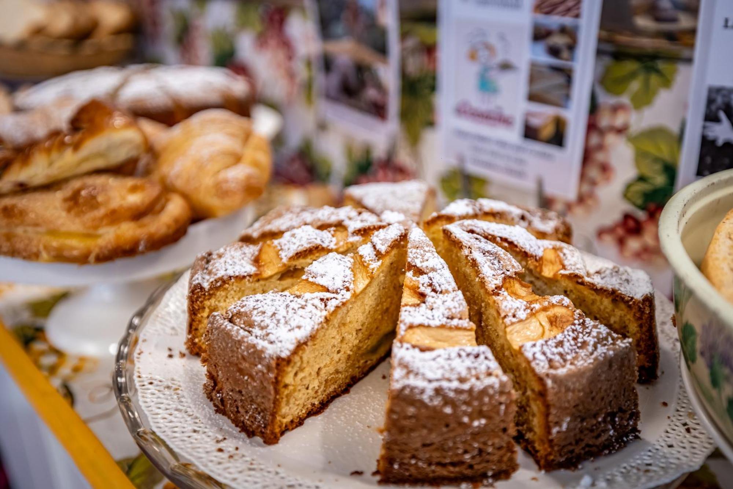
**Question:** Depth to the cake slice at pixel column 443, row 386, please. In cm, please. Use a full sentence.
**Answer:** In camera coordinates, the cake slice at pixel column 443, row 386 has a depth of 43.8 cm.

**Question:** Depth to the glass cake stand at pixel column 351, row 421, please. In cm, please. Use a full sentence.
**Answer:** In camera coordinates, the glass cake stand at pixel column 351, row 421 has a depth of 49.2 cm.

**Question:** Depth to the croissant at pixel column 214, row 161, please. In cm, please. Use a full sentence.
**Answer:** In camera coordinates, the croissant at pixel column 214, row 161 has a depth of 63.0 cm.

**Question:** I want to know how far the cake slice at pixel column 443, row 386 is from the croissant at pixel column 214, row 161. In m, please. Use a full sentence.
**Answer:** The croissant at pixel column 214, row 161 lies at a distance from the cake slice at pixel column 443, row 386 of about 0.266 m.

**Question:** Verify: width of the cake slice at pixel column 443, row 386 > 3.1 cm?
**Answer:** Yes.

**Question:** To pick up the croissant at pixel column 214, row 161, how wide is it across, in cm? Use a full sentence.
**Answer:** In reality, the croissant at pixel column 214, row 161 is 7.6 cm wide.

